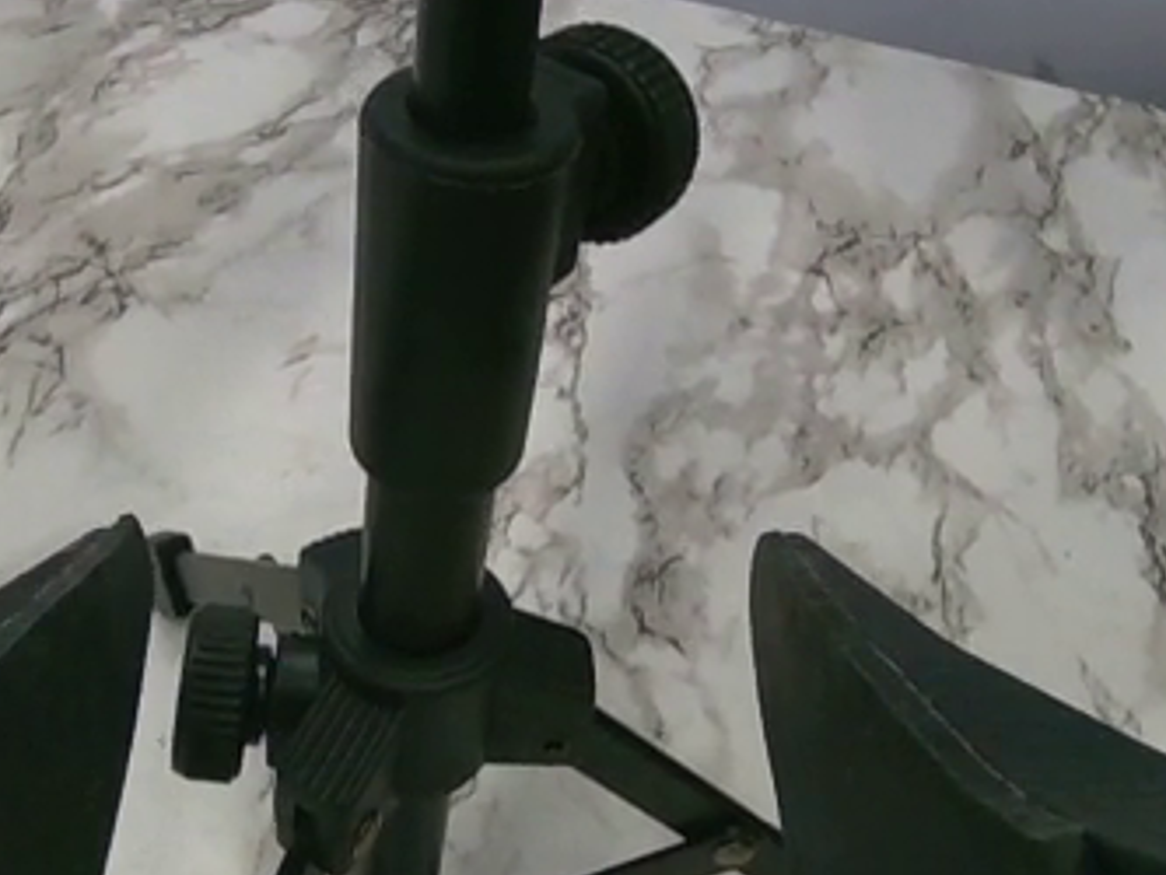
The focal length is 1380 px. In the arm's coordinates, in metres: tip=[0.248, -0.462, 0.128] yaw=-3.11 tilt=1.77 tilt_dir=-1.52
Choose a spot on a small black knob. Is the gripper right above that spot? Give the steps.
Small black knob: at (222, 680)
Going straight down, the gripper lands at: (446, 565)
Error right in the picture: about -0.026 m
Error up in the picture: about 0.002 m
Picture right, in the arm's axes = (cos(yaw), sin(yaw)) = (cos(-3.11), sin(-3.11)) = (-1.000, -0.032)
Picture up, in the arm's axes = (-sin(yaw), cos(yaw)) = (0.032, -1.000)
Move = error right * picture right + error up * picture up = -0.026 * (-1.000, -0.032) + 0.002 * (0.032, -1.000) = (0.026, -0.001) m
New position = tip + move = (0.248, -0.462) + (0.026, -0.001) = (0.274, -0.463) m
Distance to move = sqrt(0.026^2 + (-0.001)^2) = 0.026 m
Lined up (within 0.02 m)? 0.026 >= 0.02, so no
